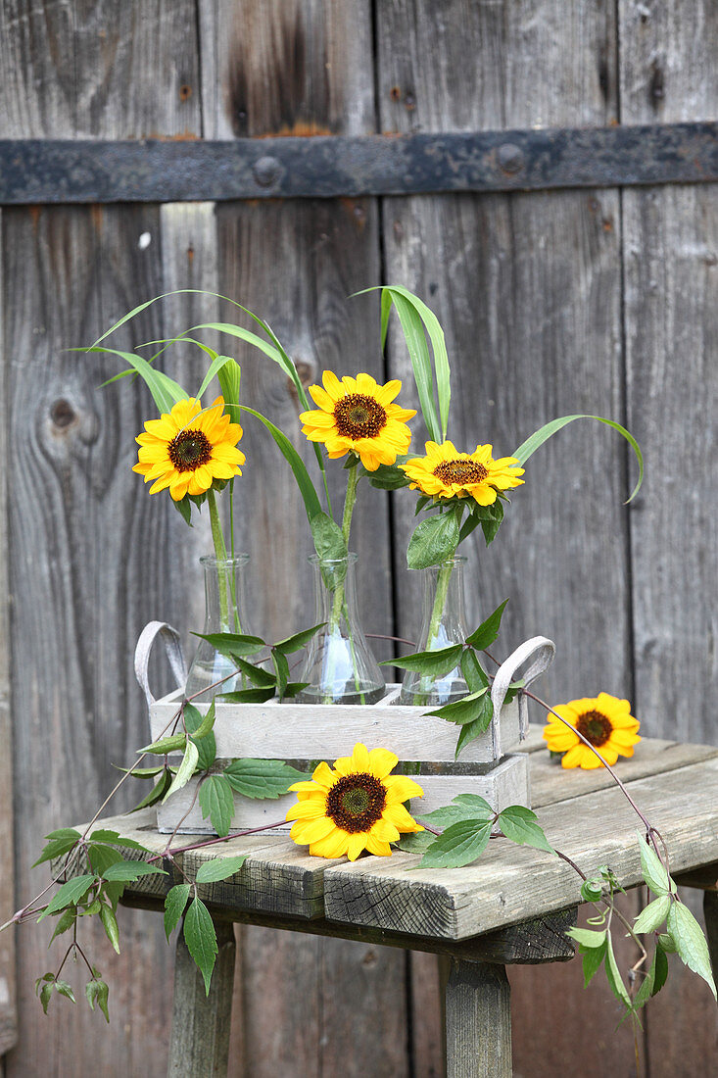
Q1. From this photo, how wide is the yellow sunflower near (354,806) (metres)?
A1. 0.10

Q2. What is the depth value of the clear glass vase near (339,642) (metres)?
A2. 1.29

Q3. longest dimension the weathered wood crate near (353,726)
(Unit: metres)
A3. 0.28

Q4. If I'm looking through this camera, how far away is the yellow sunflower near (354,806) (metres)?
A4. 1.19

